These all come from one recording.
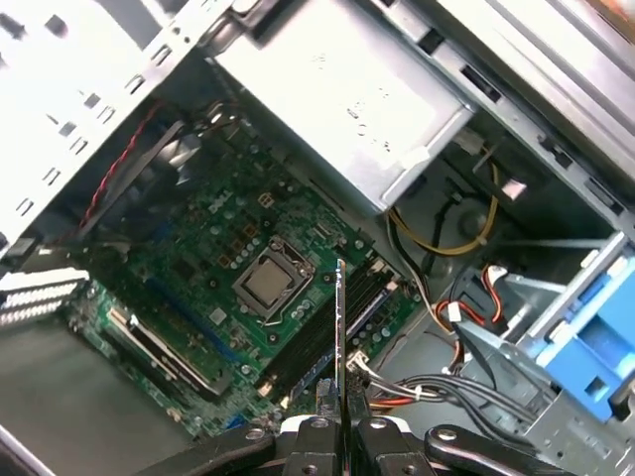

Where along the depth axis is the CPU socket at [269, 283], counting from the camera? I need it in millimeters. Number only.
360
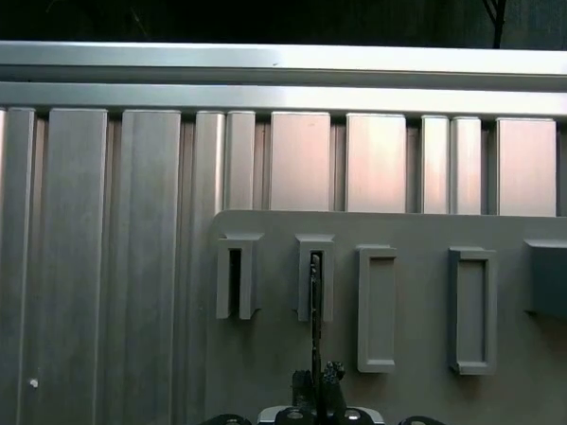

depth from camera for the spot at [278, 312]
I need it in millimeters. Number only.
186
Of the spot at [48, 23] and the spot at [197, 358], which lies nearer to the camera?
spot at [197, 358]
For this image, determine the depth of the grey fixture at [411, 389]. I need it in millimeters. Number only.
182
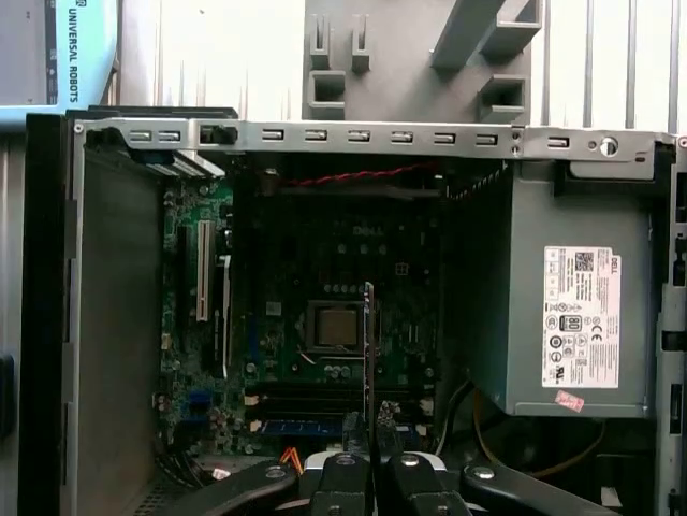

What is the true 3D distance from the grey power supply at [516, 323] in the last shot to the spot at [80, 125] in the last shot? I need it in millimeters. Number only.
258
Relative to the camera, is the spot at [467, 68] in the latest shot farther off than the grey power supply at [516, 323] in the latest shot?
Yes.
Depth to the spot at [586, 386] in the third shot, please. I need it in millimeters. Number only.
232
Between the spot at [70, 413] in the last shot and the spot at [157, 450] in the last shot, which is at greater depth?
spot at [157, 450] in the last shot
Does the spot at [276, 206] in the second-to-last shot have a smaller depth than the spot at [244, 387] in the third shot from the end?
Yes.
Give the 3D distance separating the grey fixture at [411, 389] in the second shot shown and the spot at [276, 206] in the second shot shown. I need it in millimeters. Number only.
113
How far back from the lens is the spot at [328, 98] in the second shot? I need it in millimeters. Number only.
198
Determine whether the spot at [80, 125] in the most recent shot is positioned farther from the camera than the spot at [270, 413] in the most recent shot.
No.
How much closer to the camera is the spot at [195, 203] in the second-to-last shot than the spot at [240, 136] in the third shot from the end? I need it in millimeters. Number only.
166
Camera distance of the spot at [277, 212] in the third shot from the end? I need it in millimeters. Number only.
366
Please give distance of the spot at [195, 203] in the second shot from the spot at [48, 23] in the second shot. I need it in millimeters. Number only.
1190
